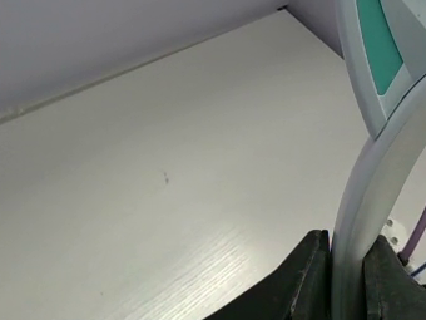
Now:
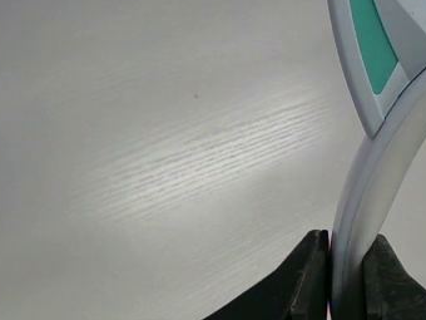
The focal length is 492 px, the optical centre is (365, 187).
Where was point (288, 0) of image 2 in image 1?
[160, 193]
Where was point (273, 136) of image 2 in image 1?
[172, 303]
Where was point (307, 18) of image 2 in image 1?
[179, 201]
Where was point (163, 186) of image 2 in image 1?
out of view
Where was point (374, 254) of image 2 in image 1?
on the gripper
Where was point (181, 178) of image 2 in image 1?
out of view
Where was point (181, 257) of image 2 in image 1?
out of view
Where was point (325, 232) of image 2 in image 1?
on the gripper
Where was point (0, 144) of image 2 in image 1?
out of view
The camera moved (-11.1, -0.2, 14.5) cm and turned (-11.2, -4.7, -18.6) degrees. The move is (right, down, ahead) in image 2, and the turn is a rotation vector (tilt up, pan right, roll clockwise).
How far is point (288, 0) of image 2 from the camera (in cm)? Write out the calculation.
In image 1: (160, 193)
Lens distortion: small
Without the rotation = (160, 193) rotated by (11.2, 4.7, 18.6) degrees = (224, 39)
Parallax in x = 224 − 288 = -64 px
Pixels from centre = 224 − 365 = -141 px
Depth = (focal length × move right − pixels from centre × move ahead) ÷ parallax = (492 × (-11.1) − (-141) × 14.5) ÷ (-64) = (-5461.2 − (-2044.5)) ÷ (-64) = -3416.7 ÷ (-64) = 53.4 cm
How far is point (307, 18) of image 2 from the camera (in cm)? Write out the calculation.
In image 1: (179, 201)
Lens distortion: small
Without the rotation = (179, 201) rotated by (11.2, 4.7, 18.6) degrees = (240, 53)
Parallax in x = 240 − 307 = -67 px
Pixels from centre = 240 − 365 = -125 px
Depth = (focal length × move right − pixels from centre × move ahead) ÷ parallax = (492 × (-11.1) − (-125) × 14.5) ÷ (-67) = (-5461.2 − (-1812.5)) ÷ (-67) = -3648.7 ÷ (-67) = 54.5 cm
